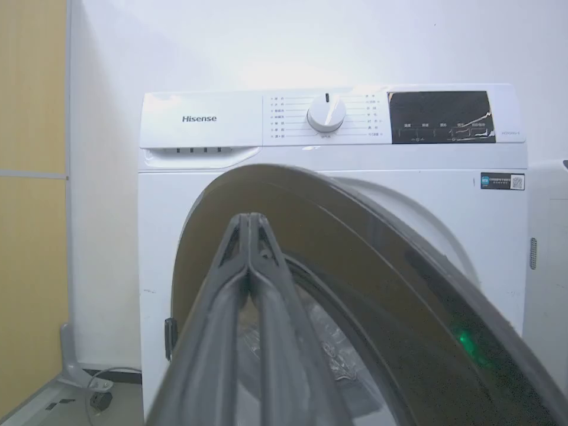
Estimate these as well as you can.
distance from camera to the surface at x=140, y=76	94.4 centimeters
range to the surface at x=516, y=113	45.2 centimeters
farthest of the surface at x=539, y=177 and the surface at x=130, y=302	the surface at x=130, y=302
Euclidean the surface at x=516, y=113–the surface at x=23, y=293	123.2 centimeters
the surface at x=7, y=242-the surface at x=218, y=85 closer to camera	the surface at x=7, y=242
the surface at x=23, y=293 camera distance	77.1 centimeters
